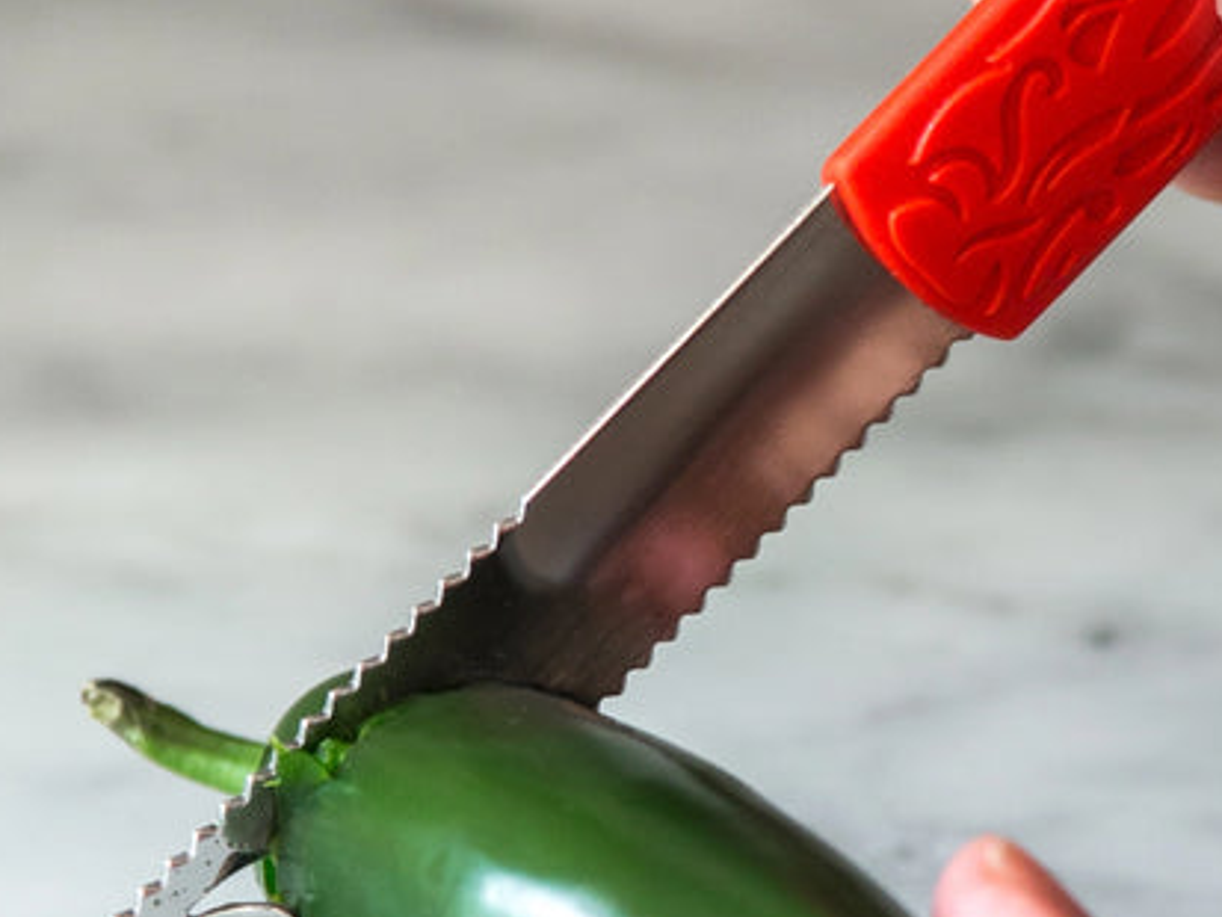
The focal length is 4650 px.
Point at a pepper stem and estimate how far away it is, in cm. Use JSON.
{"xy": [173, 738], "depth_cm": 45.0}
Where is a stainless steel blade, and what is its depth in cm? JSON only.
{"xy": [670, 480], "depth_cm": 46.0}
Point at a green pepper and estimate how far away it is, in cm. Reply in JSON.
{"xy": [560, 903], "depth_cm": 41.0}
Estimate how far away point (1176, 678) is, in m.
0.520
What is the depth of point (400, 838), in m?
0.422
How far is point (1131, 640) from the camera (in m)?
0.529
